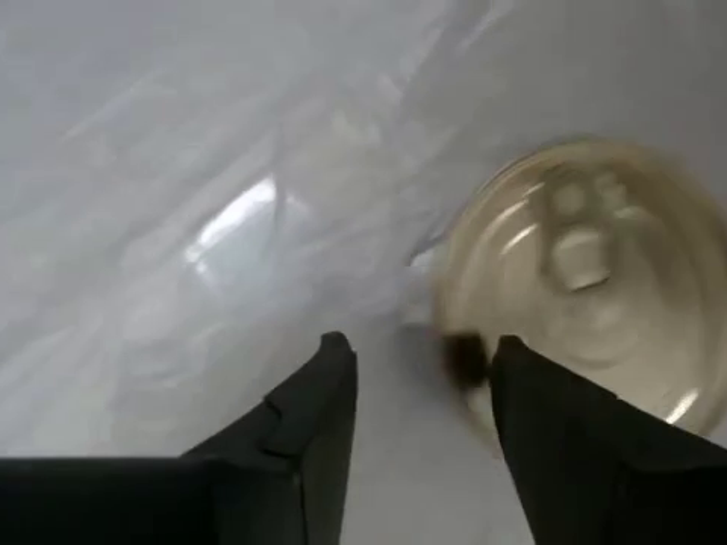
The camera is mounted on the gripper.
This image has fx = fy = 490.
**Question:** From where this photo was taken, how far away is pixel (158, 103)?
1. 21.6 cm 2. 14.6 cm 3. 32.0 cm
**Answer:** 2

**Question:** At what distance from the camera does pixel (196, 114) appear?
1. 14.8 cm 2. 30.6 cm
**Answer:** 1

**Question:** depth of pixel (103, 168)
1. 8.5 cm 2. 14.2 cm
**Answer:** 2

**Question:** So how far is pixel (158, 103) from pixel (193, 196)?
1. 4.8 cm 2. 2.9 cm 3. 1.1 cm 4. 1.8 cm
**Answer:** 2

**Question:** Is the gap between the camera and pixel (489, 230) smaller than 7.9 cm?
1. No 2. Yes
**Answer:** 1

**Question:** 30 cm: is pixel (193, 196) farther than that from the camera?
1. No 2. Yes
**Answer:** 1

